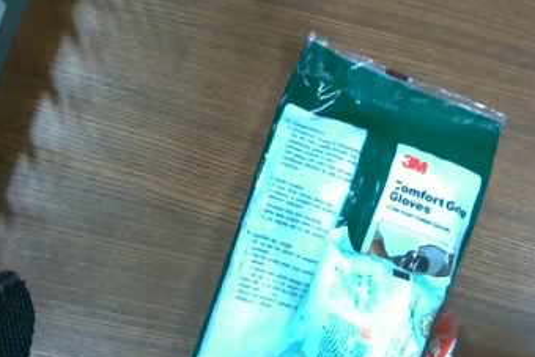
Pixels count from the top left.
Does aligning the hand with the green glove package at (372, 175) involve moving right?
Yes.
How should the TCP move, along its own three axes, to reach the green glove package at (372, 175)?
4.3 cm right, 8.9 cm down and 18.4 cm forward.
